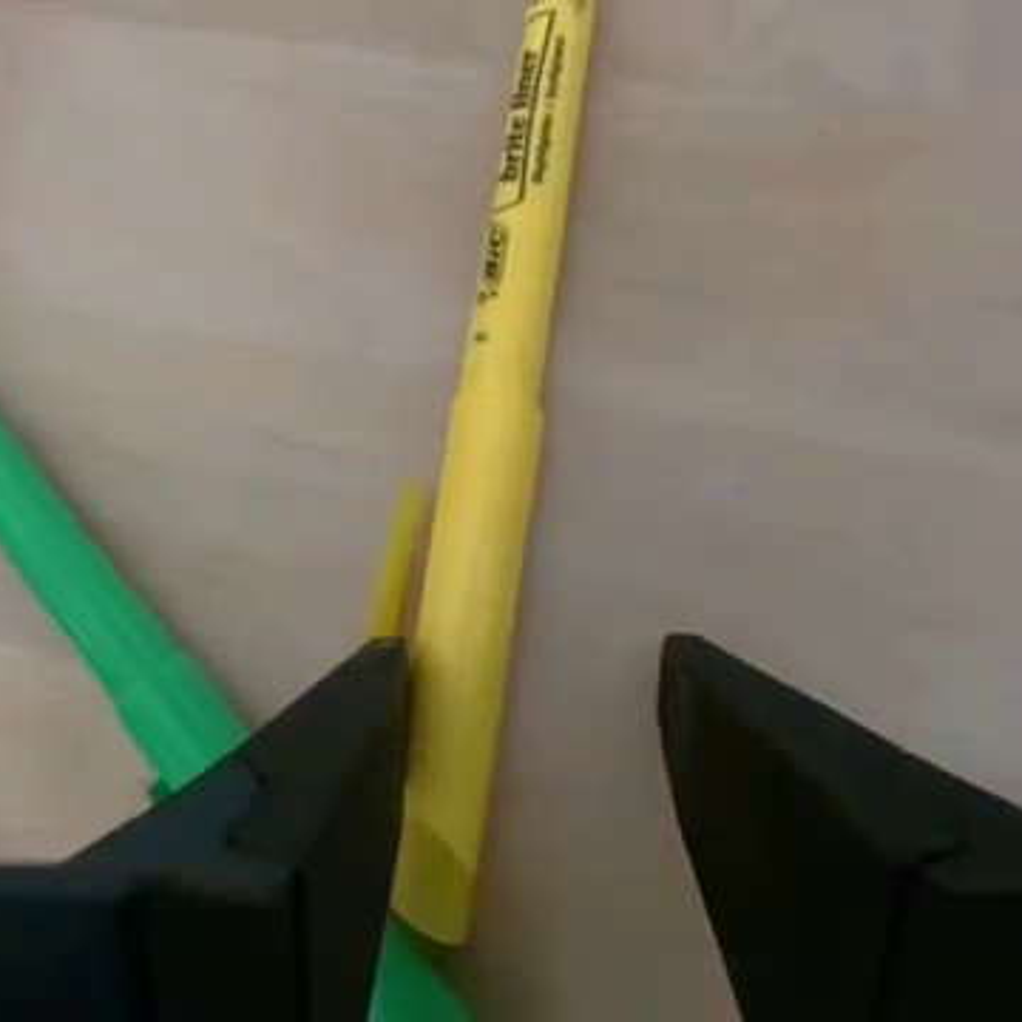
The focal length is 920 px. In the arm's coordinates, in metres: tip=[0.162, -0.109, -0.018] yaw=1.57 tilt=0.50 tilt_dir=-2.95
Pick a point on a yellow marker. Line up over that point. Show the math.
Yellow marker: at (484, 486)
Spot straight below the gripper: (522, 673)
Error right in the picture ≈ -0.005 m
Error up in the picture ≈ 0.022 m
Picture right, in the arm's axes = (cos(yaw), sin(yaw)) = (cos(1.57), sin(1.57)) = (0.001, 1.000)
Picture up, in the arm's axes = (-sin(yaw), cos(yaw)) = (-1.000, 0.001)
Move = error right * picture right + error up * picture up = -0.005 * (0.001, 1.000) + 0.022 * (-1.000, 0.001) = (-0.022, -0.005) m
New position = tip + move = (0.162, -0.109) + (-0.022, -0.005) = (0.140, -0.114) m
Length of the move = sqrt((-0.022)^2 + (-0.005)^2) = 0.023 m
Lined up to begin with (within 0.02 m)? 0.023 >= 0.02, so no
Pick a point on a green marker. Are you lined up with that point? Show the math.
Green marker: at (35, 532)
Spot straight below the gripper: (522, 673)
Error right in the picture ≈ -0.060 m
Error up in the picture ≈ 0.017 m
Picture right, in the arm's axes = (cos(yaw), sin(yaw)) = (cos(1.57), sin(1.57)) = (0.001, 1.000)
Picture up, in the arm's axes = (-sin(yaw), cos(yaw)) = (-1.000, 0.001)
Move = error right * picture right + error up * picture up = -0.060 * (0.001, 1.000) + 0.017 * (-1.000, 0.001) = (-0.017, -0.060) m
New position = tip + move = (0.162, -0.109) + (-0.017, -0.060) = (0.145, -0.169) m
Length of the move = sqrt((-0.017)^2 + (-0.060)^2) = 0.062 m
Lined up (within 0.02 m)? 0.062 >= 0.02, so no
